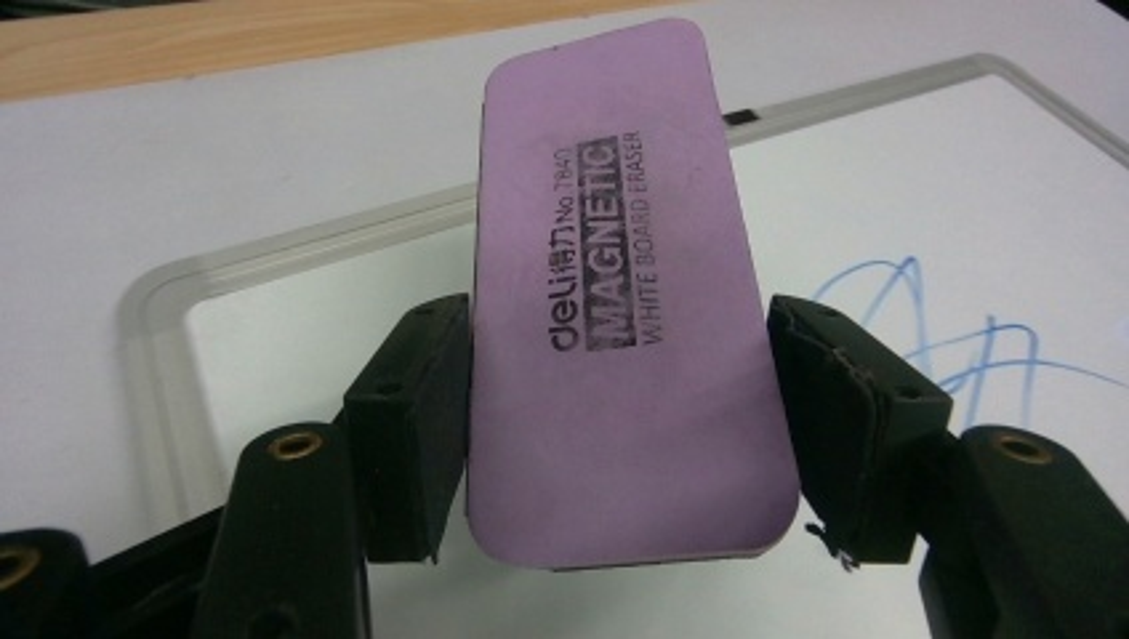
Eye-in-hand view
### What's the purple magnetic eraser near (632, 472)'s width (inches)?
1.9 inches

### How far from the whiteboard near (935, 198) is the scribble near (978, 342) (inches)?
3.0 inches

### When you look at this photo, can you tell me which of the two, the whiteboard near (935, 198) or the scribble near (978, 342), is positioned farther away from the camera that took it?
the whiteboard

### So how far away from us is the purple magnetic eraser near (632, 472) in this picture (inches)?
3.4 inches

